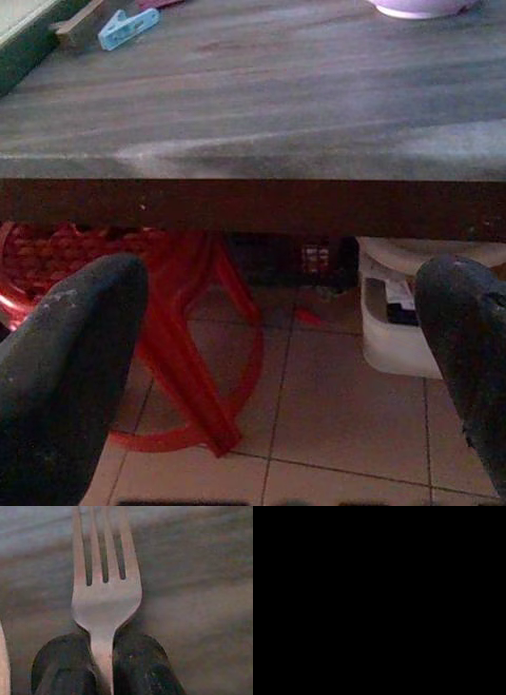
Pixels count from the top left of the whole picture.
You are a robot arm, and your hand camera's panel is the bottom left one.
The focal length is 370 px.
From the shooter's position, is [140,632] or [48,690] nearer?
[48,690]

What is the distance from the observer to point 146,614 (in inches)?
4.76

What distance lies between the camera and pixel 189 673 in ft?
0.34

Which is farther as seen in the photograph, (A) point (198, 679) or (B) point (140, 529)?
(B) point (140, 529)

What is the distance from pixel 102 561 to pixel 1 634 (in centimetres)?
5.8

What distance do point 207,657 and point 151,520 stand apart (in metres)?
0.07

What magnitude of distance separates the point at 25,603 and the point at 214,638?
2.66 inches

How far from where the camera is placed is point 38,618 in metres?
0.13

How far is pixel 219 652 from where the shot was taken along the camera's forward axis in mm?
108

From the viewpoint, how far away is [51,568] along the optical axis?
145 millimetres

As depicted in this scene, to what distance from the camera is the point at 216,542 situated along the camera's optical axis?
0.14 m

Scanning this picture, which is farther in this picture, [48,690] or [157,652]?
[157,652]

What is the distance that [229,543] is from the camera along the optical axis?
139 mm

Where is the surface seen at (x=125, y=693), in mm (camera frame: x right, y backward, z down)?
(0, -75, 19)

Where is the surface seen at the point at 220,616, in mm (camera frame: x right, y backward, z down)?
(28, -117, 5)

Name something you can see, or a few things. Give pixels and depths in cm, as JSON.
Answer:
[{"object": "metal fork", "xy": [104, 580], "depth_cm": 13.2}]

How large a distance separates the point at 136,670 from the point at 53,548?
9.2cm

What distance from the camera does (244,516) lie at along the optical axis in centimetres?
14.8
